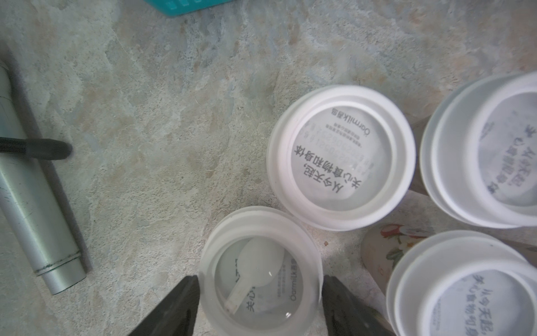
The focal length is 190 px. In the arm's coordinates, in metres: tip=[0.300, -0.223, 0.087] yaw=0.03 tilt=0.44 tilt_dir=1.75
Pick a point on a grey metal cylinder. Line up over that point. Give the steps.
Grey metal cylinder: at (51, 258)
Spot straight below the gripper: (268, 230)
Gap right in the image ≈ -0.189 m
Gap up in the image ≈ -0.019 m
Image right, in the arm's axes = (cos(yaw), sin(yaw)) = (cos(0.03), sin(0.03)) = (1.000, 0.030)
Image up, in the arm's axes = (-sin(yaw), cos(yaw)) = (-0.030, 1.000)
Move = gap right * image right + gap up * image up = -0.189 * (1.000, 0.030) + (-0.019) * (-0.030, 1.000) = (-0.188, -0.025) m
New position = tip + move = (0.300, -0.223) + (-0.188, -0.025) = (0.112, -0.248) m
Distance to move = sqrt((-0.188)^2 + (-0.025)^2) = 0.190 m
Already lined up (within 0.02 m)? 0.190 >= 0.02, so no
